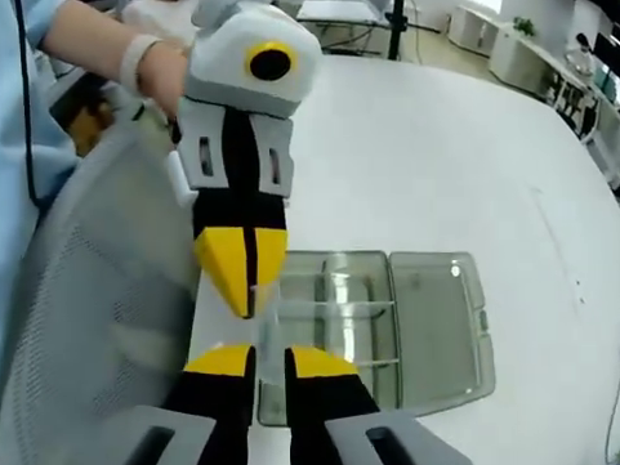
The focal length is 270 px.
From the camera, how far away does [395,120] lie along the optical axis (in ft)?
1.533

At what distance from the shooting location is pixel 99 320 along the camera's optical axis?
0.197 meters

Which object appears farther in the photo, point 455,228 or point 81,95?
point 81,95

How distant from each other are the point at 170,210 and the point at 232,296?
0.675 feet

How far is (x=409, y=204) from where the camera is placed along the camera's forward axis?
0.356 meters

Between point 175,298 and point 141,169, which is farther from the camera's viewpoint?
point 175,298

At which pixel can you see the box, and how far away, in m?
[437, 298], 0.259 m

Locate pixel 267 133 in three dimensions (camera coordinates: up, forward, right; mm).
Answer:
(64, 167, -26)

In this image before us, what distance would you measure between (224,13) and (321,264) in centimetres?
23.6

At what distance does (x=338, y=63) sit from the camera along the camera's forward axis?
1.981ft

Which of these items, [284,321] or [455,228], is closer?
[284,321]

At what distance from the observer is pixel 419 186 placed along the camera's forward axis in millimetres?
376

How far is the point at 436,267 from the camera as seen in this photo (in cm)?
27.7

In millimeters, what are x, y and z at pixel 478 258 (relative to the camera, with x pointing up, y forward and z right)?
(-35, 315, 229)

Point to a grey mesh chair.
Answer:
(103, 298)

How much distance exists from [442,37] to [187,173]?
199.51 inches

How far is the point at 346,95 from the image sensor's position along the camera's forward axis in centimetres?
50.6

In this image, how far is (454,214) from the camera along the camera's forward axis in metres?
0.352

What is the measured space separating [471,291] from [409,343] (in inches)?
3.87
